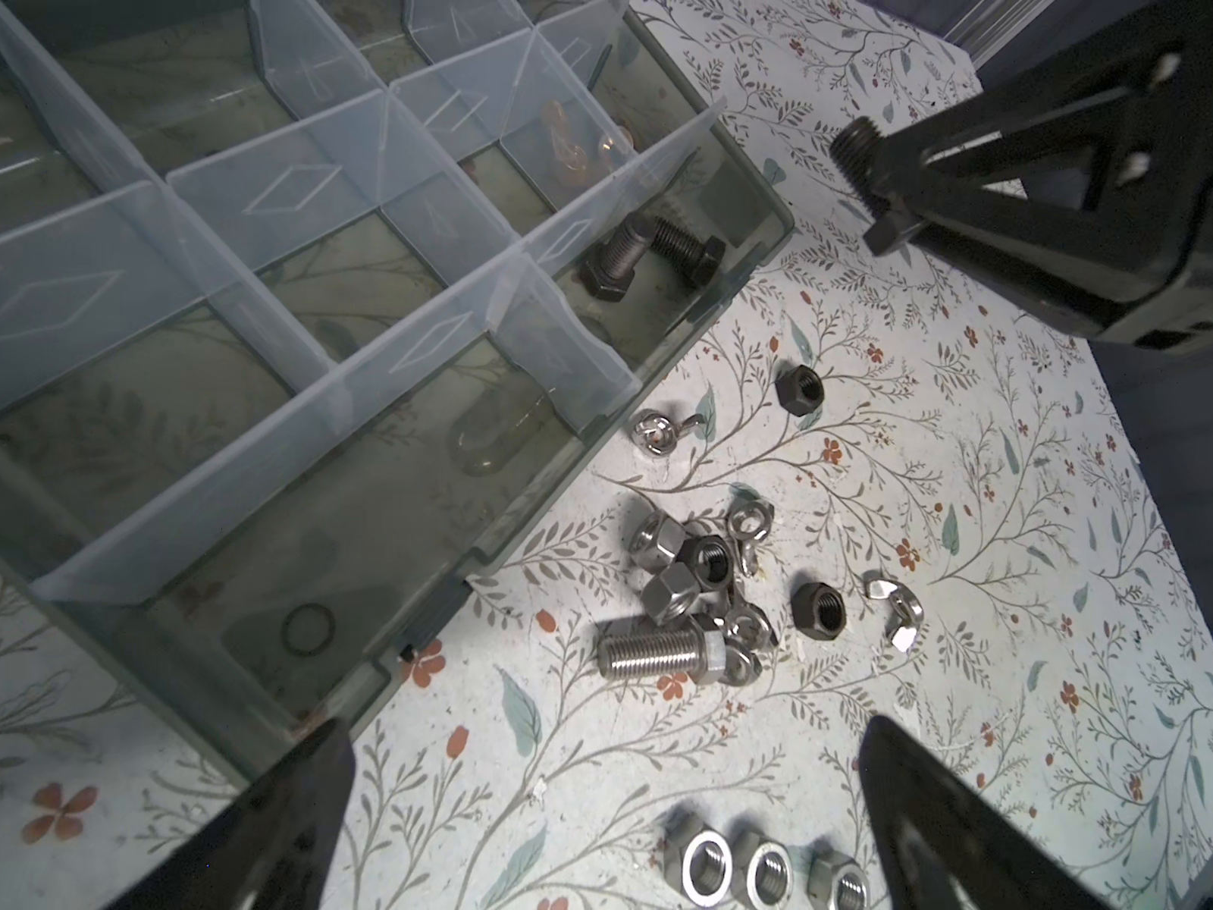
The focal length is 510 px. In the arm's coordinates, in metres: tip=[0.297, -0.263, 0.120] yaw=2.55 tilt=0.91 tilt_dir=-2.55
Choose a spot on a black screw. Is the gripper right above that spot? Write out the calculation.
Black screw: pixel (857, 153)
Going straight down, the gripper lands at: (479, 700)
Error right in the picture ≈ 0.079 m
Error up in the picture ≈ 0.154 m
Picture right, in the arm's axes = (cos(yaw), sin(yaw)) = (cos(2.55), sin(2.55)) = (-0.830, 0.558)
Picture up, in the arm's axes = (-sin(yaw), cos(yaw)) = (-0.558, -0.830)
Move = error right * picture right + error up * picture up = 0.079 * (-0.830, 0.558) + 0.154 * (-0.558, -0.830) = (-0.152, -0.084) m
Goal = tip + move = (0.297, -0.263) + (-0.152, -0.084) = (0.145, -0.347) m
Distance to move = sqrt((-0.152)^2 + (-0.084)^2) = 0.174 m
Lined up (within 0.02 m)? 0.174 >= 0.02, so no
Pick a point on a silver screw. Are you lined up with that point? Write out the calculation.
Silver screw: pixel (656, 650)
Going straight down, the gripper lands at: (479, 700)
Error right in the picture ≈ 0.064 m
Error up in the picture ≈ 0.015 m
Picture right, in the arm's axes = (cos(yaw), sin(yaw)) = (cos(2.55), sin(2.55)) = (-0.830, 0.558)
Picture up, in the arm's axes = (-sin(yaw), cos(yaw)) = (-0.558, -0.830)
Move = error right * picture right + error up * picture up = 0.064 * (-0.830, 0.558) + 0.015 * (-0.558, -0.830) = (-0.061, 0.023) m
Goal = tip + move = (0.297, -0.263) + (-0.061, 0.023) = (0.236, -0.240) m
Distance to move = sqrt((-0.061)^2 + 0.023^2) = 0.065 m
Lined up (within 0.02 m)? 0.065 >= 0.02, so no
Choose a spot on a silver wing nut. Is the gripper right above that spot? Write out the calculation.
Silver wing nut: pixel (894, 604)
Going straight down, the gripper lands at: (479, 700)
Error right in the picture ≈ 0.225 m
Error up in the picture ≈ 0.038 m
Picture right, in the arm's axes = (cos(yaw), sin(yaw)) = (cos(2.55), sin(2.55)) = (-0.830, 0.558)
Picture up, in the arm's axes = (-sin(yaw), cos(yaw)) = (-0.558, -0.830)
Move = error right * picture right + error up * picture up = 0.225 * (-0.830, 0.558) + 0.038 * (-0.558, -0.830) = (-0.208, 0.094) m
Goal = tip + move = (0.297, -0.263) + (-0.208, 0.094) = (0.089, -0.169) m
Distance to move = sqrt((-0.208)^2 + 0.094^2) = 0.228 m
Lined up (within 0.02 m)? 0.228 >= 0.02, so no
